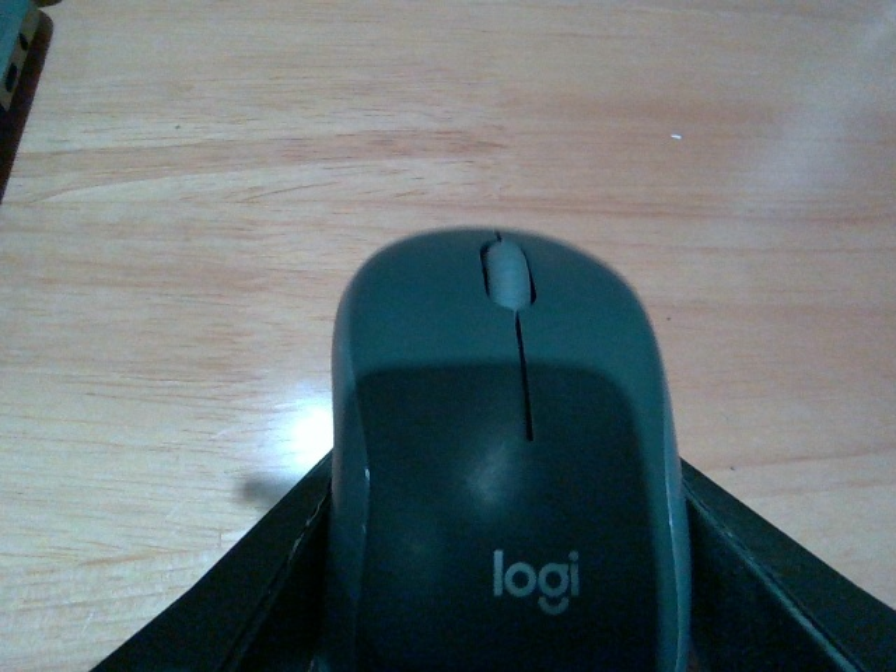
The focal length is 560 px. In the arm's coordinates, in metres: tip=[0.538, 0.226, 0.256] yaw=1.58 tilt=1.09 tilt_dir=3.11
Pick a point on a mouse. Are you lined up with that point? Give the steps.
Mouse: pixel (507, 464)
Spot straight below the gripper: (492, 467)
Error right in the image: about -0.002 m
Error up in the image: about -0.009 m
Image right, in the arm's axes = (cos(yaw), sin(yaw)) = (cos(1.58), sin(1.58)) = (-0.009, 1.000)
Image up, in the arm's axes = (-sin(yaw), cos(yaw)) = (-1.000, -0.009)
Move = error right * image right + error up * image up = -0.002 * (-0.009, 1.000) + (-0.009) * (-1.000, -0.009) = (0.009, -0.002) m
New position = tip + move = (0.538, 0.226) + (0.009, -0.002) = (0.547, 0.224) m
Length of the move = sqrt(0.009^2 + (-0.002)^2) = 0.009 m
Lined up (within 0.02 m)? 0.009 < 0.02, so yes
